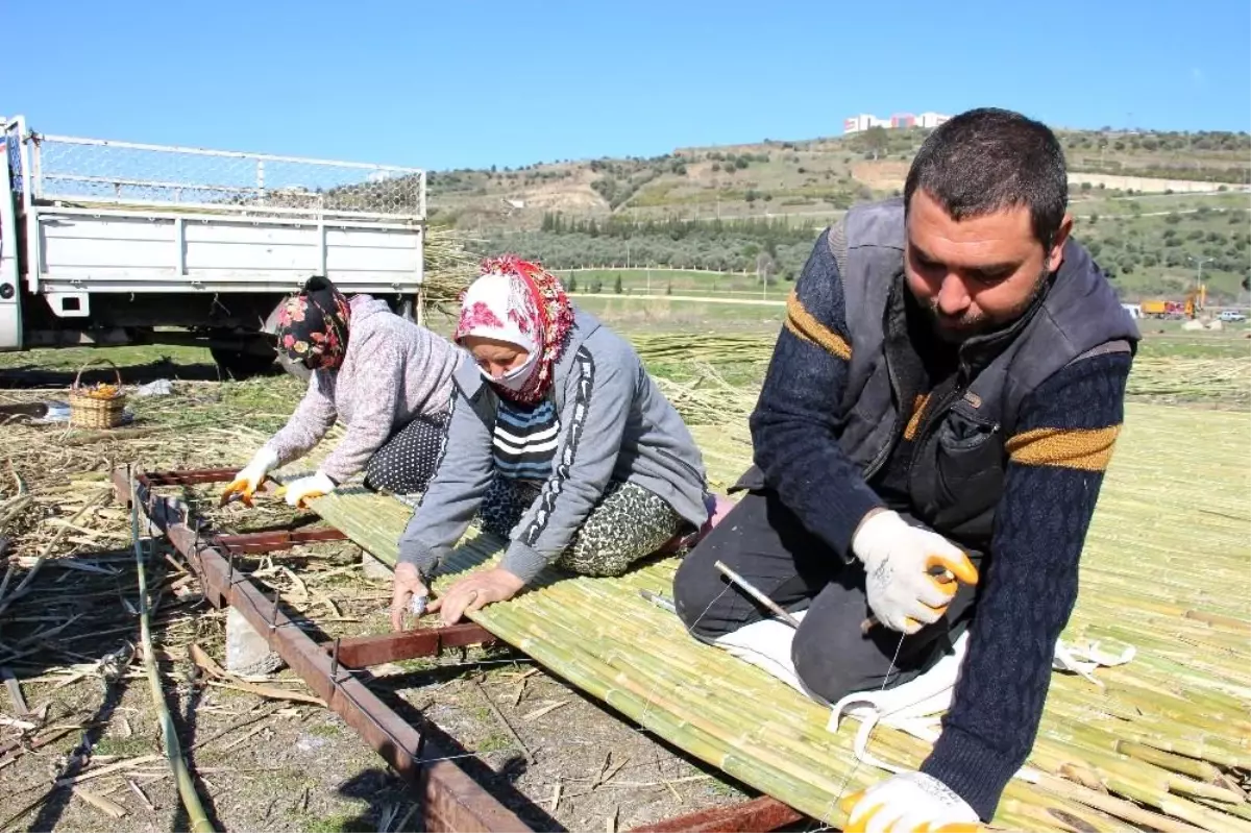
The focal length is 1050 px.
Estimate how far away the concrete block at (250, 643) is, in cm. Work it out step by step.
Edge pixels: (227, 608), (281, 667)
True size ≈ 22.8 cm
Size in the image = √((281 - 227)² + (667 - 608)²) = 80 px
Depth = focal length × true size / size in the image = 1050 × 22.8 / 80 = 299.2 cm
